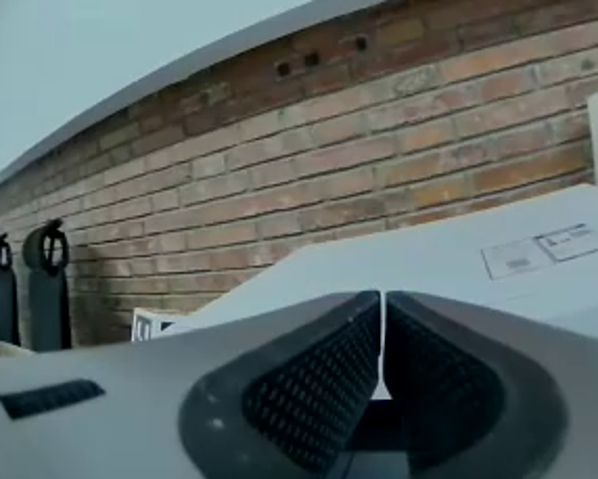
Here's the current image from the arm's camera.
Along the camera's viewing axis, the point at [561, 130] is 44 centimetres out.
The depth of the point at [93, 245] exceeds that of the point at [517, 180] by 64 centimetres.
In this image, the depth of the point at [477, 337] is roughly 8 centimetres.
Between the point at [500, 170] and the point at [277, 249], the nearer to the camera turns out to be the point at [500, 170].
A straight line from the point at [517, 180] to the point at [277, 249] would be 55 centimetres long.
From the viewpoint of this photo, the point at [555, 84] is 42 centimetres away.
